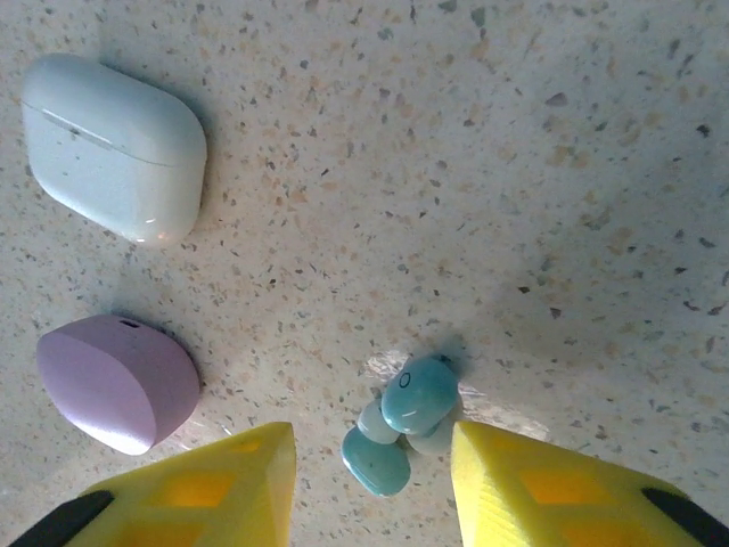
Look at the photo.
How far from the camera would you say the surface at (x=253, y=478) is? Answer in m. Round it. Somewhere near 0.07 meters.
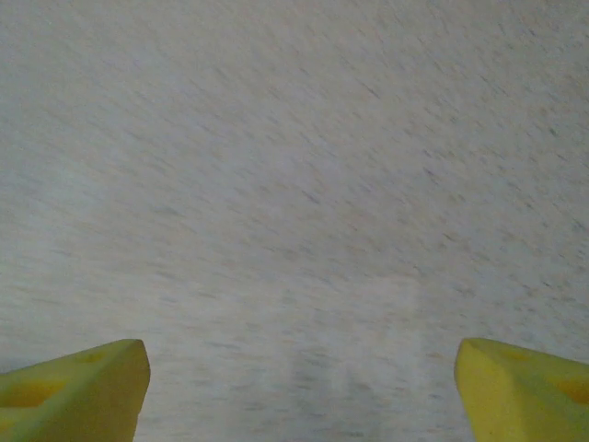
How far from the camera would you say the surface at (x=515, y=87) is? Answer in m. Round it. Somewhere near 0.29 meters.
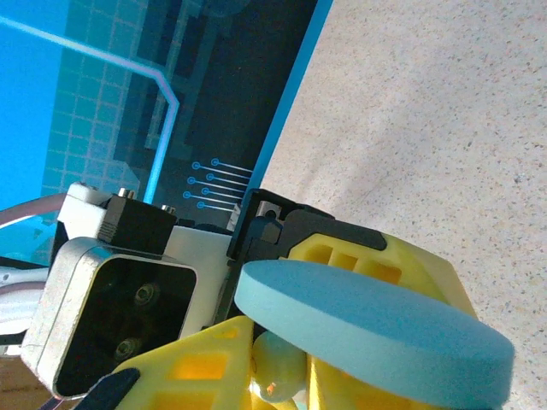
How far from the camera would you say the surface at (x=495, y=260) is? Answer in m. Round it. Somewhere near 0.32 meters.
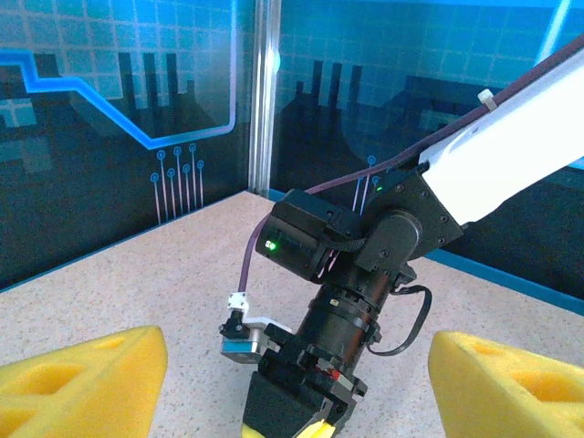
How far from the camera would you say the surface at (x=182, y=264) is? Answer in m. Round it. Somewhere near 0.56 meters.
